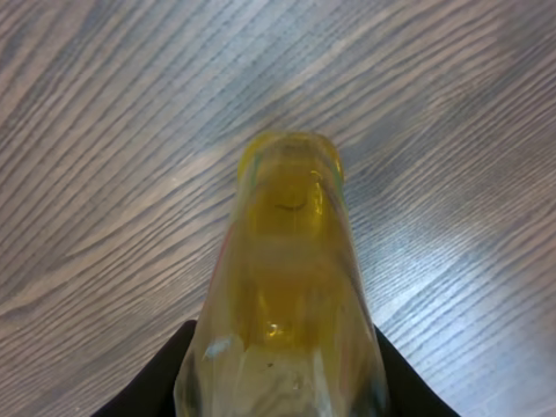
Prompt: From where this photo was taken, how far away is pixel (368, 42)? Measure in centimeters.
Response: 22.3 centimetres.

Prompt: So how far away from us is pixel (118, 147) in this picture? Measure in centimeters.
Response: 23.9 centimetres.

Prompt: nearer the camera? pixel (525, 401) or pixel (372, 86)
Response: Pixel (372, 86).

